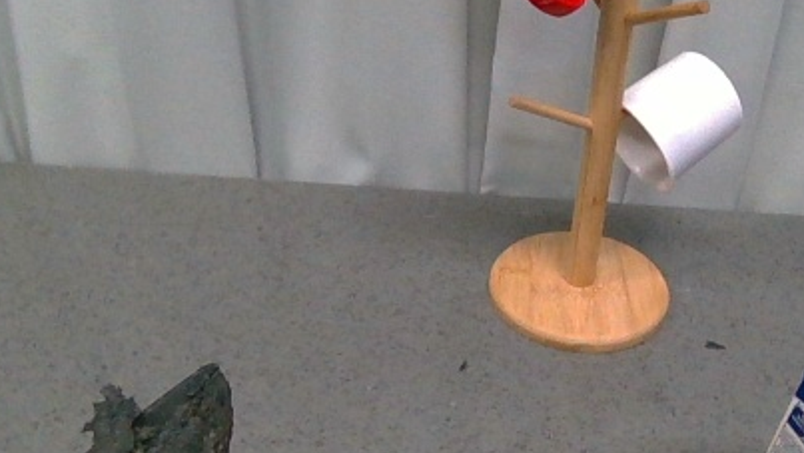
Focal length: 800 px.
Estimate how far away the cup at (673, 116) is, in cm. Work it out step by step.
Actual span ~ 8.8 cm
Edge pixels: (622, 161), (723, 73)
Span in pixels = sqrt((723 - 622)**2 + (161 - 73)**2) = 134 px
Distance from the camera = focal length * actual span / span in pixels = 800 * 8.8 / 134 = 52.5 cm
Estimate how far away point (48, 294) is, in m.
0.557
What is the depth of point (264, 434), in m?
0.462
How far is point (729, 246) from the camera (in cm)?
65.7
